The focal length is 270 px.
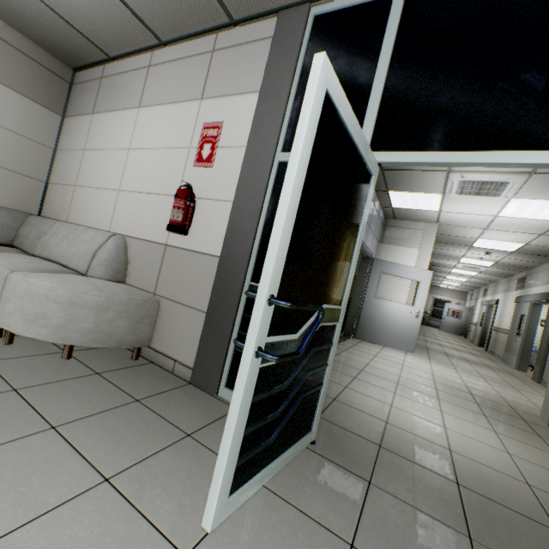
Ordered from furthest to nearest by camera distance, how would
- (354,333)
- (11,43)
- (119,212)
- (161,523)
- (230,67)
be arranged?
(354,333) → (11,43) → (119,212) → (230,67) → (161,523)

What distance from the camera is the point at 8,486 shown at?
1.09 meters

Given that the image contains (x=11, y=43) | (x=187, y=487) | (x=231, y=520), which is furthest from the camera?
(x=11, y=43)

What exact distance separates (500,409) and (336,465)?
3473 millimetres

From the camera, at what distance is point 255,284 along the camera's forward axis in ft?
7.34

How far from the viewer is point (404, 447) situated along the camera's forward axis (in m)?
2.14

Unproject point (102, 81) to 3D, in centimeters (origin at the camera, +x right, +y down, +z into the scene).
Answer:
(-230, -258, 368)

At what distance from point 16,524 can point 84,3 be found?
13.7 ft

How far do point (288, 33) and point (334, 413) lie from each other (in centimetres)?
329

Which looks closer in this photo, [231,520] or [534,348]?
[231,520]

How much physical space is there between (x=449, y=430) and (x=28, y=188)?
596cm

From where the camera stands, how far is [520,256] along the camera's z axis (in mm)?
7984

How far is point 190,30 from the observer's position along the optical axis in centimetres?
279

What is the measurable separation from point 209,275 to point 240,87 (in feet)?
5.77

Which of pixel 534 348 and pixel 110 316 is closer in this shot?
pixel 110 316

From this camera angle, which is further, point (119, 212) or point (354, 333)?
point (354, 333)

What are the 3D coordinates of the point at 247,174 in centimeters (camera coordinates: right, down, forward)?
(-23, -85, 234)

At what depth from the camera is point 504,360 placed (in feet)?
30.7

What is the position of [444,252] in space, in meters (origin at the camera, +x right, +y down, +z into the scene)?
(6.09, -0.78, 9.82)

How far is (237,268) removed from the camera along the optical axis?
228 centimetres

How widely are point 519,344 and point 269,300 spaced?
10.7 meters

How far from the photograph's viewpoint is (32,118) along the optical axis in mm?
3748

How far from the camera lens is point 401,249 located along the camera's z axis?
23.7ft
